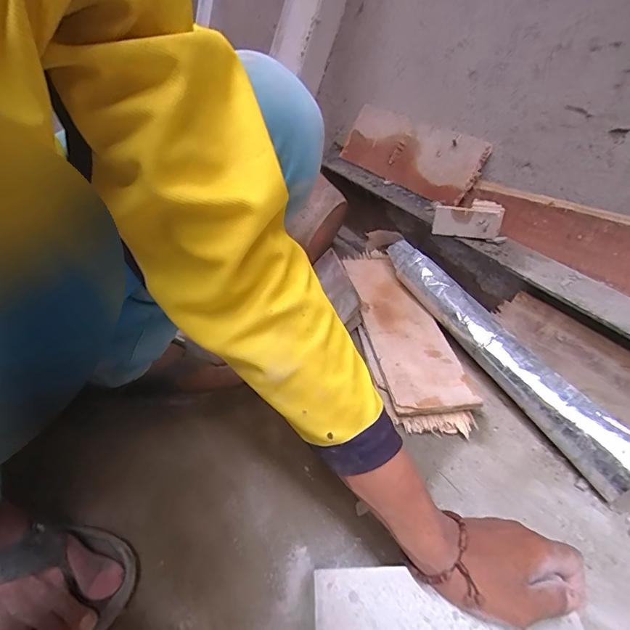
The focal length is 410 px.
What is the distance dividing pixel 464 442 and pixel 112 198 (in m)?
0.494

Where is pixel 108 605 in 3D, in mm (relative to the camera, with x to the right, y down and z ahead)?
(-181, 255, 358)

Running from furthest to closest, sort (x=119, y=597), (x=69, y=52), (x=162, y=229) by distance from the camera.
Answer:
(x=119, y=597)
(x=162, y=229)
(x=69, y=52)

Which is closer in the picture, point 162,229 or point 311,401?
point 162,229

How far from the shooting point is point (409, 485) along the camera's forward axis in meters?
0.302

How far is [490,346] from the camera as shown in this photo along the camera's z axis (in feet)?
1.984

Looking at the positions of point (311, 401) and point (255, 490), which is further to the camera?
point (255, 490)

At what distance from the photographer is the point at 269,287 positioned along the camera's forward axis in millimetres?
270

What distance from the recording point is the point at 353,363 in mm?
299

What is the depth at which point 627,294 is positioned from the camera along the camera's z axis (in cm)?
57.0

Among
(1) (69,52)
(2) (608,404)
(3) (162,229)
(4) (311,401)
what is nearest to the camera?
(1) (69,52)

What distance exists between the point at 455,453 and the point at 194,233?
17.48 inches

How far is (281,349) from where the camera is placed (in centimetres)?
28.1

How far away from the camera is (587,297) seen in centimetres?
56.2

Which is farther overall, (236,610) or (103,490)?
(103,490)

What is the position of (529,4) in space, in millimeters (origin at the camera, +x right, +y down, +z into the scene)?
(315, -456, 600)

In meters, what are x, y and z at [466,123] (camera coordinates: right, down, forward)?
(0.268, -0.340, 0.724)

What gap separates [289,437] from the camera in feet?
1.725

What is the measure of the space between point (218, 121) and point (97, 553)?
395 millimetres

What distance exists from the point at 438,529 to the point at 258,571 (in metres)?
0.204

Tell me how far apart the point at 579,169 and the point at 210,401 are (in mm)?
648

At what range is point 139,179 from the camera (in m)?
0.219

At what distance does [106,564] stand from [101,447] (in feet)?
0.443
